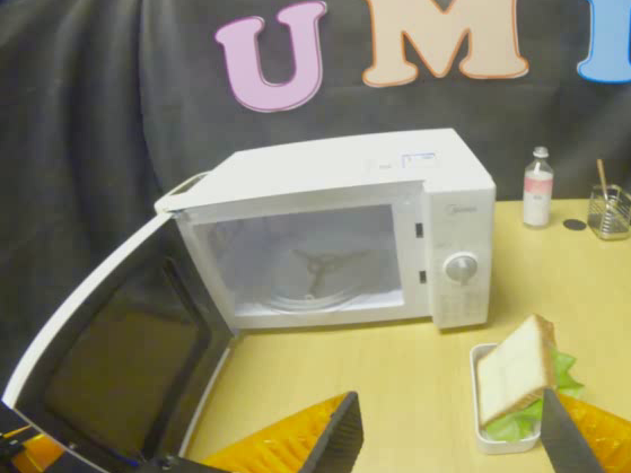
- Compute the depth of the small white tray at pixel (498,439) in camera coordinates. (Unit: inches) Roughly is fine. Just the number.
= 12
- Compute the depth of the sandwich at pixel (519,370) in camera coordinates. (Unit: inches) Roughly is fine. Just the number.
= 12
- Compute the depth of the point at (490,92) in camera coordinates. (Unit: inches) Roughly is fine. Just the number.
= 26
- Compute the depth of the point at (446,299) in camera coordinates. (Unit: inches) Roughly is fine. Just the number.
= 18
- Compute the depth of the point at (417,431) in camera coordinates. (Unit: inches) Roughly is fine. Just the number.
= 14
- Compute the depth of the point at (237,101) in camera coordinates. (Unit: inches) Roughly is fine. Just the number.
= 33
